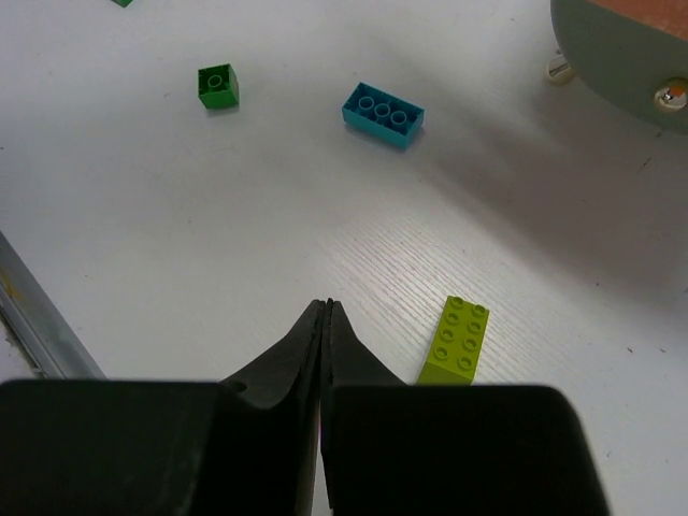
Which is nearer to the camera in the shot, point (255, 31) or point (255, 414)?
point (255, 414)

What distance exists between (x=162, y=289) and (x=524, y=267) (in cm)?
29.5

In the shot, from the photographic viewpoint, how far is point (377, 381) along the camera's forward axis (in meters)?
0.081

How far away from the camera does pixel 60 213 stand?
0.391 meters

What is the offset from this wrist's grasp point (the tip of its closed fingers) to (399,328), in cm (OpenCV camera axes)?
(4.8, 3.2, 17.3)

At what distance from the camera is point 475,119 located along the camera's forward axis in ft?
1.209

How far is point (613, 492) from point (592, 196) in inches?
8.50

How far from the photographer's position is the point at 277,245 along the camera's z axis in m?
0.355

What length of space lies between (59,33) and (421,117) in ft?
1.365

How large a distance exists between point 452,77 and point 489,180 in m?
0.109

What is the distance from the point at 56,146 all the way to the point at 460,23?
416 mm

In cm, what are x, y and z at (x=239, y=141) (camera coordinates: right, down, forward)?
(-9.8, -11.4, 39.1)

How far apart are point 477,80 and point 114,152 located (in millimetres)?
350

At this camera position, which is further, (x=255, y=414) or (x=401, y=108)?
(x=401, y=108)

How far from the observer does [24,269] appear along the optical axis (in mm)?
378

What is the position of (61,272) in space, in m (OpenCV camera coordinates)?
(-0.252, 0.007, 0.372)

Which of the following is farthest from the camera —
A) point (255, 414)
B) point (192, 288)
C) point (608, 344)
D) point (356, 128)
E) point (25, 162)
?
point (25, 162)

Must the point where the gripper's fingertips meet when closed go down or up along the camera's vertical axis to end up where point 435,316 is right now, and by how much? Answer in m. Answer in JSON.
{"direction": "down", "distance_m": 0.023}

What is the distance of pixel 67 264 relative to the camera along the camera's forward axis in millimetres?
374

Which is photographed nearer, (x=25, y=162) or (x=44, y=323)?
(x=44, y=323)

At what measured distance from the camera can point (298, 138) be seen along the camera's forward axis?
384 millimetres

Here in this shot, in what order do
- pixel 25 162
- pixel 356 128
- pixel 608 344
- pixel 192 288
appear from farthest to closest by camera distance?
pixel 25 162 > pixel 356 128 > pixel 192 288 > pixel 608 344

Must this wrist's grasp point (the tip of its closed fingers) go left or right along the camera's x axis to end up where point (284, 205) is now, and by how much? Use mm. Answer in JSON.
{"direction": "left", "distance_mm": 46}

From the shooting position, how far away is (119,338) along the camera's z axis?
347mm

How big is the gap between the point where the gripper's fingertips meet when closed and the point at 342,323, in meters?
0.028

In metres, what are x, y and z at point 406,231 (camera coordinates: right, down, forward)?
(0.051, -0.027, 0.345)

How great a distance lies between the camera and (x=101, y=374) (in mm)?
340
